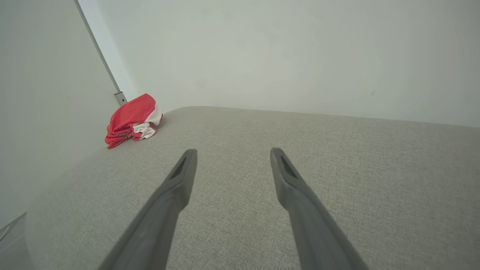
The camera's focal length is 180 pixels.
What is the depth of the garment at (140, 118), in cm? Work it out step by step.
Physical size ≈ 15.1 cm
Edges: (105, 137), (160, 109)
Size in the image = √((160 − 105)² + (137 − 109)²) = 62 px
Depth = focal length × physical size / size in the image = 180 × 15.1 / 62 = 43.8 cm
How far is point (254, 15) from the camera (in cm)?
51.4
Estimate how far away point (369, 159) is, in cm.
23.2
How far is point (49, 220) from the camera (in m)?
0.29
